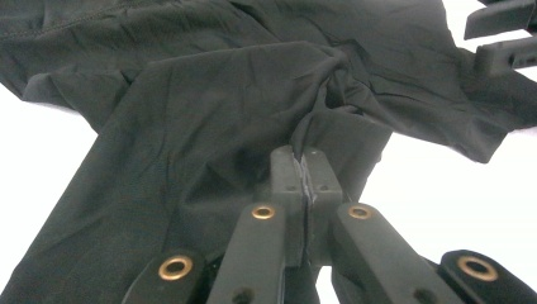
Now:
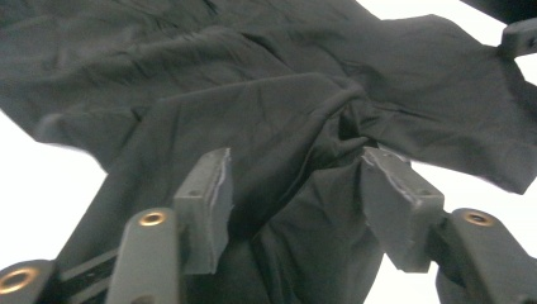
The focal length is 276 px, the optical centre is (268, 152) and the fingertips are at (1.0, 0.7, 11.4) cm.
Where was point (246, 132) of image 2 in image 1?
[236, 95]
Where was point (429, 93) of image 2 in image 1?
[407, 69]
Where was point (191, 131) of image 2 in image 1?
[184, 93]
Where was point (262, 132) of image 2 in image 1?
[253, 95]
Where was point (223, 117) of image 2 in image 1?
[214, 80]
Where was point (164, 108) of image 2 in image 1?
[156, 69]
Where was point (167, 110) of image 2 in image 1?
[159, 72]
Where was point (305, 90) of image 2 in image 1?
[294, 57]
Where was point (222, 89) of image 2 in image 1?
[212, 54]
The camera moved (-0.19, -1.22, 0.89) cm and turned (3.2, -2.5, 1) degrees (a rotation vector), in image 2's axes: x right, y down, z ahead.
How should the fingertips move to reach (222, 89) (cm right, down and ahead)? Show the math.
Match in image 1: (212, 54)
Lens distortion: small
Without the rotation = (212, 54) rotated by (-3.2, 2.5, -1) degrees = (224, 73)
Shift in y = 73 - 89 = -16 px
Pixels from centre = 73 - 152 = -79 px
Depth = (focal length · move down - pixels from centre · move ahead) / shift = (276 · (-1.22) - (-79) · 0.89) / (-16) = (-336.72 - (-70.31)) / (-16) = -266.41 / (-16) = 16.7 cm
Right of the camera = (x - centre x) · depth / focal length = (222 - 268) · 16.7 / 276 = -2.8 cm
Down from the camera = (y - centre y) · depth / focal length = (89 - 152) · 16.7 / 276 = -3.8 cm
Offset = (right, down, depth) - fingertips = (-2.8, -3.8, 16.7) - (1.0, 0.7, 11.4) = (-3.8, -4.5, 5.3) cm
Between the fingers? no
